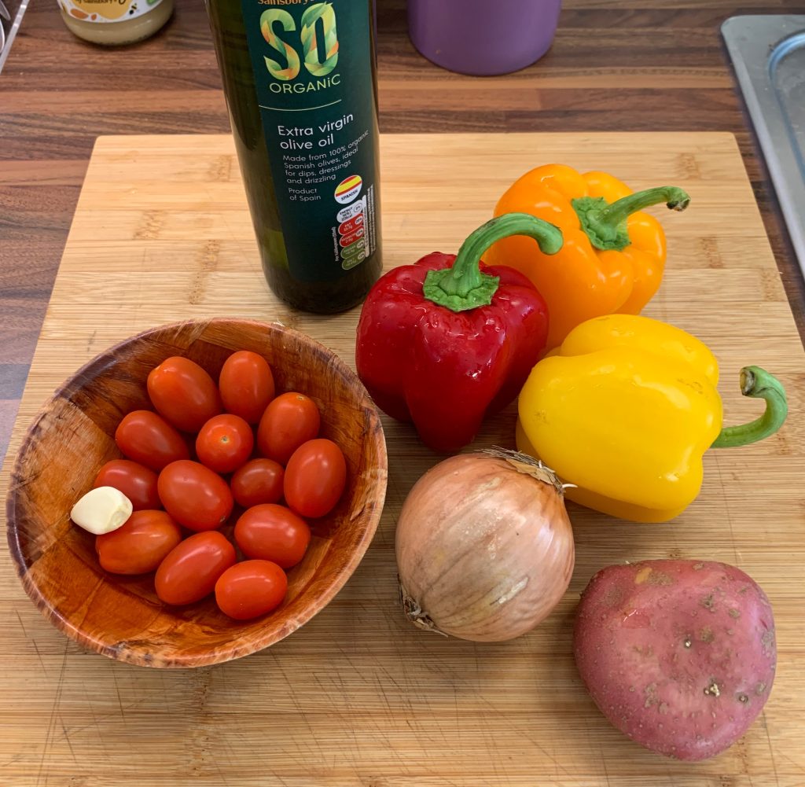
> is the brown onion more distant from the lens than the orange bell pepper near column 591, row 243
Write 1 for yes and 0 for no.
0
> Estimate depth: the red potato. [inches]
17 in
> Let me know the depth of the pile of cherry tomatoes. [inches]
19 in
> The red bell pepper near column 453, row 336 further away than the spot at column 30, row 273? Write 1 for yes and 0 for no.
0
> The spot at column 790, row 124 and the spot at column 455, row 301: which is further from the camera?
the spot at column 790, row 124
